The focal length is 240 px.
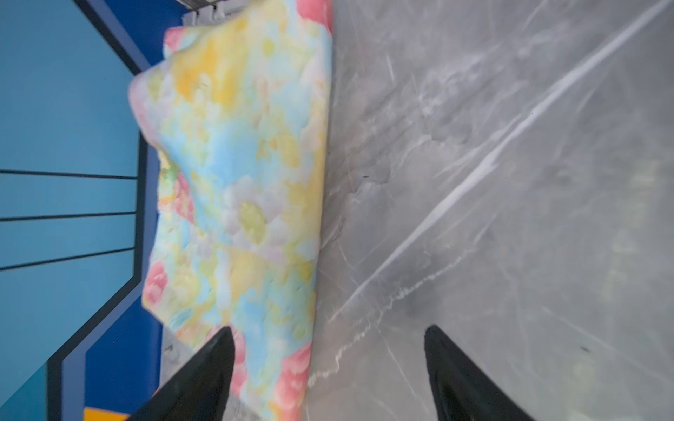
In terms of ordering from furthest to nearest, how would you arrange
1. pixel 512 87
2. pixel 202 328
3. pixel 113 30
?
pixel 113 30, pixel 202 328, pixel 512 87

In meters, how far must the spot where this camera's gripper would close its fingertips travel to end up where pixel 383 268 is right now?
0.05

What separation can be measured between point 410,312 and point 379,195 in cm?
6.1

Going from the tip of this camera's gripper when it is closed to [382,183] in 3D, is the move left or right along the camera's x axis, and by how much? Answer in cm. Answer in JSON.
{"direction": "right", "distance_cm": 3.1}

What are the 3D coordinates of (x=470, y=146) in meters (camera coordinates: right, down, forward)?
(0.065, -0.025, 0.109)

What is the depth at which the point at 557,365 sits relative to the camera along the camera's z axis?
0.10m

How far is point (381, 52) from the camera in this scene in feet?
0.43

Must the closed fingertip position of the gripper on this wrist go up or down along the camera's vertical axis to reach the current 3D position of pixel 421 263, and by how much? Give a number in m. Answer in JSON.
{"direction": "up", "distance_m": 0.022}

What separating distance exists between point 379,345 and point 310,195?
8.9 cm

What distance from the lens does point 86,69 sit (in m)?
0.21

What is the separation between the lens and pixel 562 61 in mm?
93

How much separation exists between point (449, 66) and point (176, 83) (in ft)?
0.54

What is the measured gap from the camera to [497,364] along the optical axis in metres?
0.11

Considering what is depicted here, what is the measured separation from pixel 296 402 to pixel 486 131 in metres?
0.17

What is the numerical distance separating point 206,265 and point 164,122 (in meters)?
0.10

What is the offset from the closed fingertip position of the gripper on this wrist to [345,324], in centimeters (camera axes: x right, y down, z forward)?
(1.2, 1.9, 5.2)

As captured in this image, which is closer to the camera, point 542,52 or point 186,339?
point 542,52

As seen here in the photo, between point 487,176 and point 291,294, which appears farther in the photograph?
point 291,294

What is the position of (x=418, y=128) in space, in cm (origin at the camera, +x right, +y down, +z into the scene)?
(4.6, -3.6, 12.1)

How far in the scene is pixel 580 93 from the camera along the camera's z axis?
90 millimetres

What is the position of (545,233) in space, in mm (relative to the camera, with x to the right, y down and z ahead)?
(89, 11, 96)

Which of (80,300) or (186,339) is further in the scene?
(80,300)

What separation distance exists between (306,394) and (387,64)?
20.4 cm

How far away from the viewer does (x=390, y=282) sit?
0.428 ft

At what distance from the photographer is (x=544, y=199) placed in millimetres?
97

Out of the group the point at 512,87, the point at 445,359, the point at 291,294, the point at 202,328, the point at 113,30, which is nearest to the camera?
the point at 445,359

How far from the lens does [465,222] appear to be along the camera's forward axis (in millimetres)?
111
